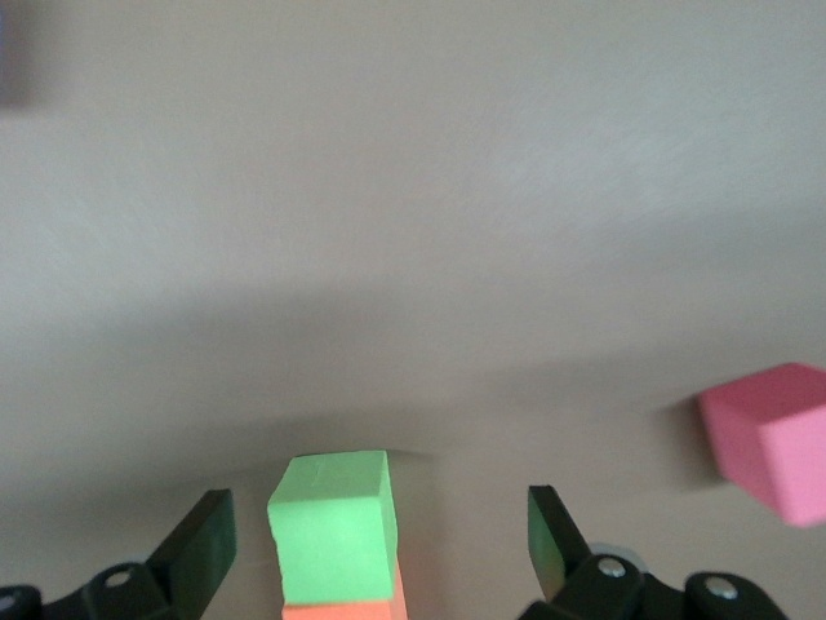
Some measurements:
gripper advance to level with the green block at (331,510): 80 millimeters
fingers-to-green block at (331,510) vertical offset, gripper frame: Down: 49 millimeters
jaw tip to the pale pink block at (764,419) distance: 216 millimeters
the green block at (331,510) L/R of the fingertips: Left
